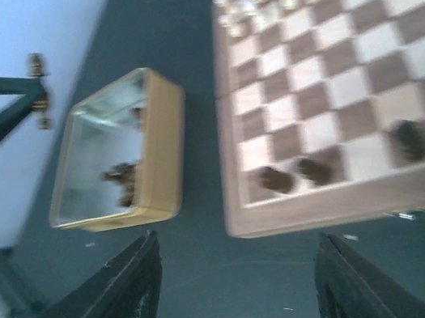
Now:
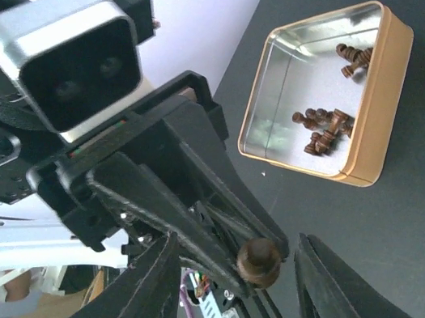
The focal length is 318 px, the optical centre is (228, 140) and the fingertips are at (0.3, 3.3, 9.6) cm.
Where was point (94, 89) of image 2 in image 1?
out of view
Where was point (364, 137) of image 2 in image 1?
[154, 171]
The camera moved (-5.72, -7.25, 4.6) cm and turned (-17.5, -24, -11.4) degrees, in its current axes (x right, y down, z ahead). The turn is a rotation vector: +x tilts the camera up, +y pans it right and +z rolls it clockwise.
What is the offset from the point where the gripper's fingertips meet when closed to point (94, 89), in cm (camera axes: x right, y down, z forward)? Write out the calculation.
Same point in image 1: out of view, so can't triangulate
Depth by eye: about 12.0 cm
Right of the camera = (x - centre x) * depth / focal length = (94 - 228) * 12.0 / 318 = -5.1 cm
Down from the camera = (y - centre y) * depth / focal length = (89 - 140) * 12.0 / 318 = -1.9 cm
From the fingertips = (right, down, depth) - fingertips = (-5.1, -1.9, 12.0) - (0.3, 3.3, 9.6) = (-5.4, -5.2, 2.4) cm
Would the fingertips close on that exact spot? no
